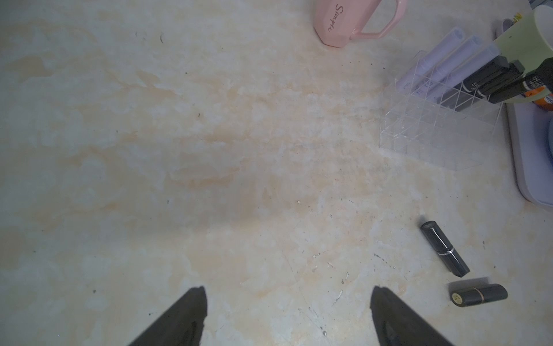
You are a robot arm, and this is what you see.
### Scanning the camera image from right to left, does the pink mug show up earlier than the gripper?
Yes

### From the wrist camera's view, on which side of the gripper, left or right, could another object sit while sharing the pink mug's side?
Right

